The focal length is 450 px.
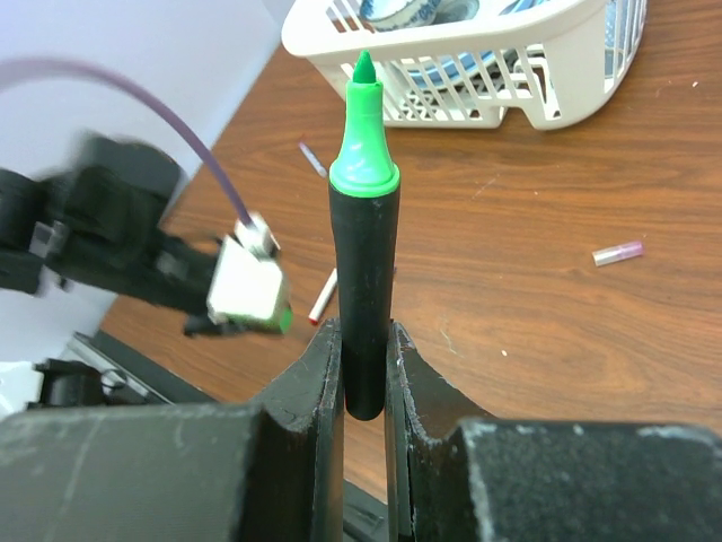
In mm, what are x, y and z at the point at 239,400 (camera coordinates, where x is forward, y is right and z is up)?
(523, -154, -144)

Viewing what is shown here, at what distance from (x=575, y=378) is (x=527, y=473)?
1.225ft

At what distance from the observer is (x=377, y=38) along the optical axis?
445 mm

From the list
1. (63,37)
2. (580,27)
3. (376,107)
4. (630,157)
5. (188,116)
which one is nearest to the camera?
(376,107)

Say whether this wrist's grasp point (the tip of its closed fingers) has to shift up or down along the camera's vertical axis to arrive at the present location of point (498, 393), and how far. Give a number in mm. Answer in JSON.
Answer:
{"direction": "down", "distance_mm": 83}

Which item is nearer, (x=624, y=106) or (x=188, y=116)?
(x=624, y=106)

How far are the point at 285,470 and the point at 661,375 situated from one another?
37.5cm

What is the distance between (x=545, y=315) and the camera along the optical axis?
398 mm

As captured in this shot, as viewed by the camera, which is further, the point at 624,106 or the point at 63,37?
the point at 63,37

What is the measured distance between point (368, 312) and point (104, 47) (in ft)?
2.703

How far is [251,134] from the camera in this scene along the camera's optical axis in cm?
80.1

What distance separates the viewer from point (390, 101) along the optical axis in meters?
0.561

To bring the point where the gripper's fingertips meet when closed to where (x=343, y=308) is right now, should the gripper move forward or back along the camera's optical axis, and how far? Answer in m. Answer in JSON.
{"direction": "back", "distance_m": 0.033}

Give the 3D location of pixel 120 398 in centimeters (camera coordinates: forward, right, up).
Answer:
(59.0, -33.5, -16.1)

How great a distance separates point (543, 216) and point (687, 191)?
0.401 feet

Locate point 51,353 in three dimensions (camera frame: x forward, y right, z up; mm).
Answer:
(739, -537, -128)

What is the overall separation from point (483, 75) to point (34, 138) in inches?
25.91

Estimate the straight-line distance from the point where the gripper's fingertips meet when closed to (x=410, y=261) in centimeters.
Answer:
35.4

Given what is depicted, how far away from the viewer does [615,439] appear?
33mm

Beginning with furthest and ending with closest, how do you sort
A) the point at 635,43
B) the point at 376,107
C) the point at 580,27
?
the point at 635,43 → the point at 580,27 → the point at 376,107

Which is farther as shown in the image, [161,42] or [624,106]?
[161,42]

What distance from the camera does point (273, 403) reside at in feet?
0.264

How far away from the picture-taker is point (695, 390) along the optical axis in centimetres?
32.1

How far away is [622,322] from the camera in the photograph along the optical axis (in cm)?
36.5

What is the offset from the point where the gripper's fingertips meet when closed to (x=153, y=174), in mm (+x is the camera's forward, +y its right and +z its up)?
(155, -148, 89)

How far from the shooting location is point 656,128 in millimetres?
431

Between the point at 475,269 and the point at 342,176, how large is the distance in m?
0.376
